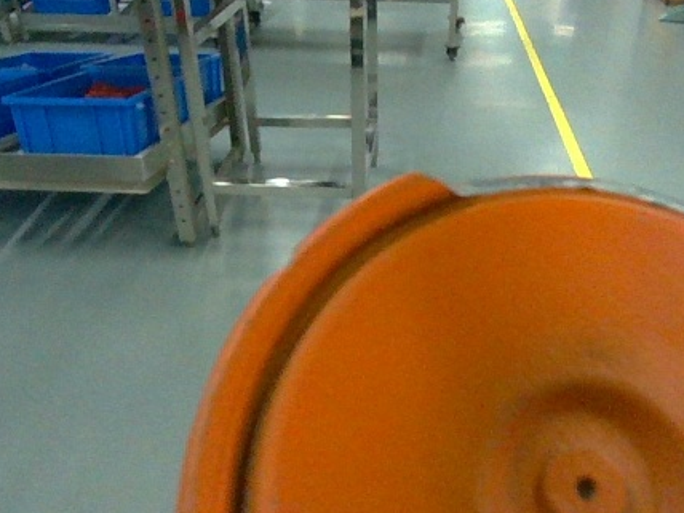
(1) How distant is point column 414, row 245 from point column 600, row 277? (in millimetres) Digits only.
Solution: 22
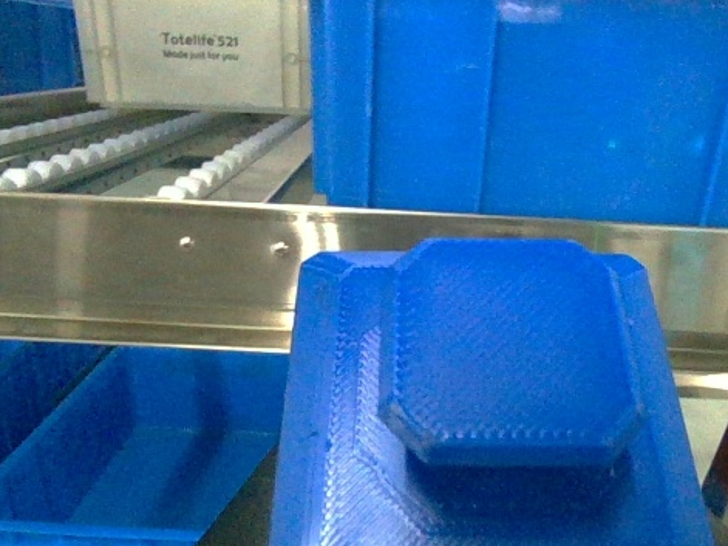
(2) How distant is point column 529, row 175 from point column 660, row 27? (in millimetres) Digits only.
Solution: 102
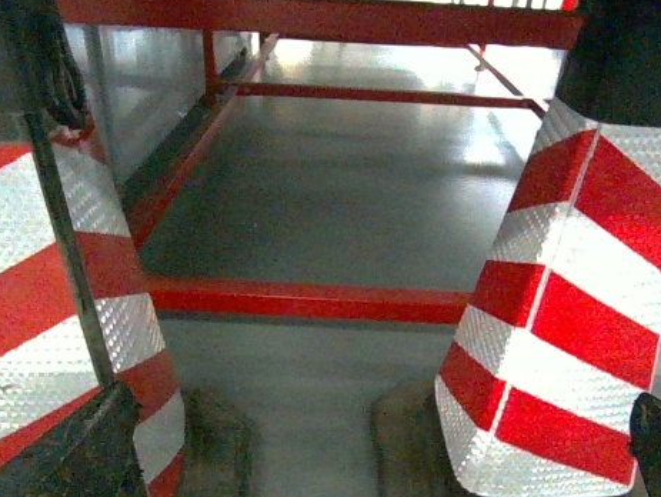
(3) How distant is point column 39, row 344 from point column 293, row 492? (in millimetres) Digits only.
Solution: 414
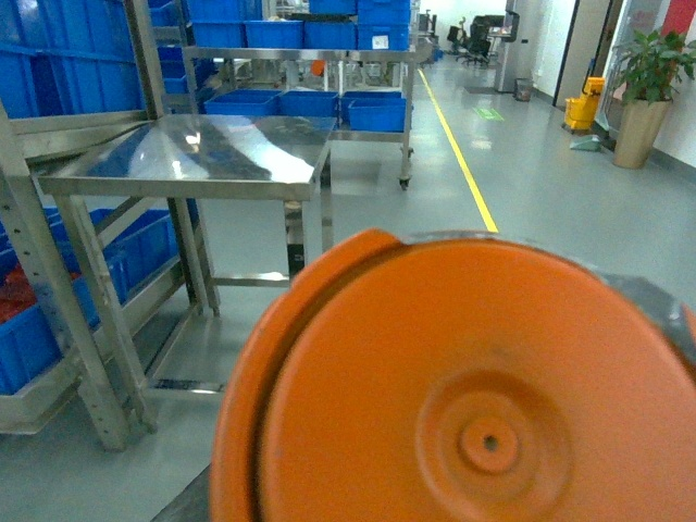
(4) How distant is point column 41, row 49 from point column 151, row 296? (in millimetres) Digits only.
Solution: 747
